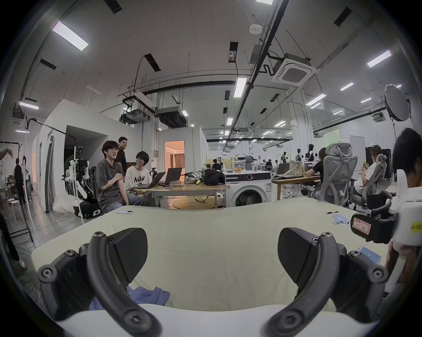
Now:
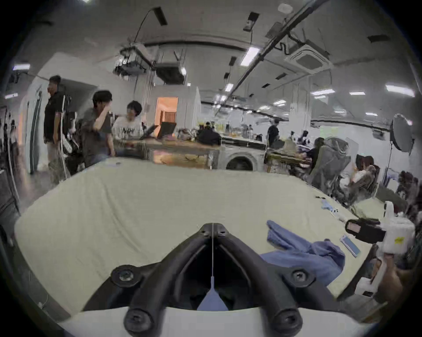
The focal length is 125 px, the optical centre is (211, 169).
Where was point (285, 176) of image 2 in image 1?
[294, 200]
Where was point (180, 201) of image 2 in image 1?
[182, 244]
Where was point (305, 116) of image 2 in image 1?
[307, 129]
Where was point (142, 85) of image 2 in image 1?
[149, 132]
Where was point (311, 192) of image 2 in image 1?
[322, 209]
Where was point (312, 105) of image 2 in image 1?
[310, 116]
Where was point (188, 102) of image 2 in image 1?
[194, 142]
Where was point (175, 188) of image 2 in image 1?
[179, 232]
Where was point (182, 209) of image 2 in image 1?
[183, 251]
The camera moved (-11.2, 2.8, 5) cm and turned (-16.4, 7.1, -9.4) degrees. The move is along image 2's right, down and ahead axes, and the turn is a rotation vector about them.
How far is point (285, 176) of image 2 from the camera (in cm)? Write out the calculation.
In image 1: (294, 200)
Lens distortion: too large to triangulate
Depth: about 114.6 cm
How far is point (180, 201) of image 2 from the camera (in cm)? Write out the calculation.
In image 1: (182, 244)
Lens distortion: too large to triangulate
Depth: about 51.4 cm
